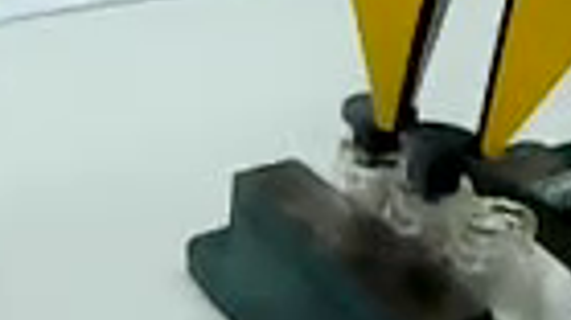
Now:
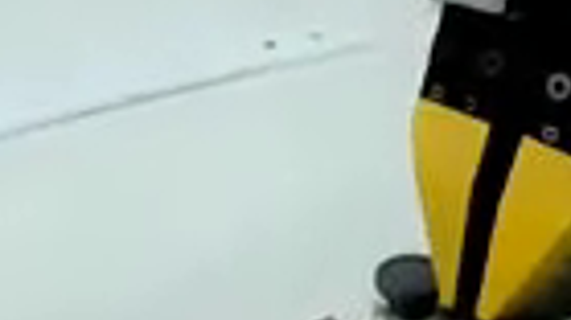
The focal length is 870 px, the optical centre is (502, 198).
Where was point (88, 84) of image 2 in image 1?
out of view
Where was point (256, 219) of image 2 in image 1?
[227, 107]
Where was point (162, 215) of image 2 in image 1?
[133, 99]
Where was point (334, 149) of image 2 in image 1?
[310, 54]
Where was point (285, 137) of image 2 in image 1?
[262, 41]
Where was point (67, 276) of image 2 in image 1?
[32, 145]
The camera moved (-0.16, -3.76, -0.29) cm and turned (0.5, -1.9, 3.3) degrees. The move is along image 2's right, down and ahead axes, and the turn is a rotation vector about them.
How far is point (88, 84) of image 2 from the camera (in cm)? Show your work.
In image 1: out of view, so can't triangulate
Depth by eye ~ 46.7 cm
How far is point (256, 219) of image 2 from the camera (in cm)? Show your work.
In image 1: (227, 107)
Lens distortion: too large to triangulate
Depth by eye ~ 35.7 cm
